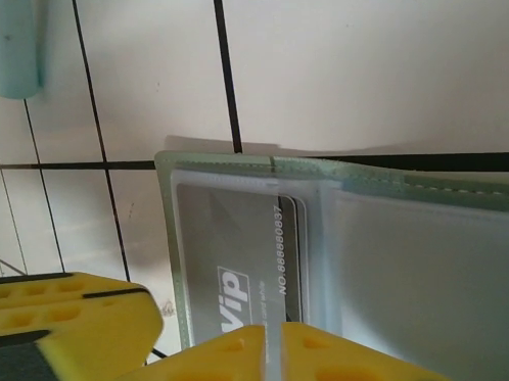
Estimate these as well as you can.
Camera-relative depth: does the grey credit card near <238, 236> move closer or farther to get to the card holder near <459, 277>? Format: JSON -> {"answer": "closer"}
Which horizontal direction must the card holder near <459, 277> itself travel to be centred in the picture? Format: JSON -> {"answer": "left"}
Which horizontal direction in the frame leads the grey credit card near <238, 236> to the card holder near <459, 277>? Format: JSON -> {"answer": "right"}
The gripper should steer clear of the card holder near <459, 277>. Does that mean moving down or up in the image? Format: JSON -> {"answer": "down"}
